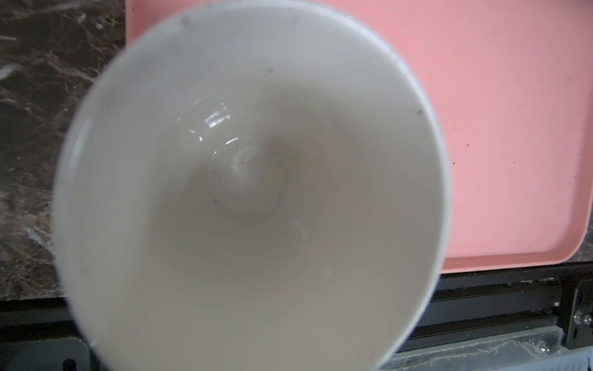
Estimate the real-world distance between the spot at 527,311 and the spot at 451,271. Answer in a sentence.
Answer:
The direct distance between the spot at 527,311 and the spot at 451,271 works out to 0.140m.
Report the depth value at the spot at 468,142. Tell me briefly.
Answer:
From the lens, the spot at 468,142 is about 0.196m away.
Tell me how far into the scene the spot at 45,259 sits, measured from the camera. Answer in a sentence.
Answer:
Relative to the camera, the spot at 45,259 sits at a depth of 0.122m.
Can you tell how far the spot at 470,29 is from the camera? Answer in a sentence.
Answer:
In this image, the depth of the spot at 470,29 is roughly 0.186m.
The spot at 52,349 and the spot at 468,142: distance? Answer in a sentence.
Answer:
Measured in 3D, the distance from the spot at 52,349 to the spot at 468,142 is 0.308m.
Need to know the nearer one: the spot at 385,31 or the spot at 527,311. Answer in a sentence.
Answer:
In the depth comparison of the spot at 385,31 and the spot at 527,311, the closer one is the spot at 385,31.
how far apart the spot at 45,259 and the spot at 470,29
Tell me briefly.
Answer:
The spot at 45,259 and the spot at 470,29 are 0.316m apart.
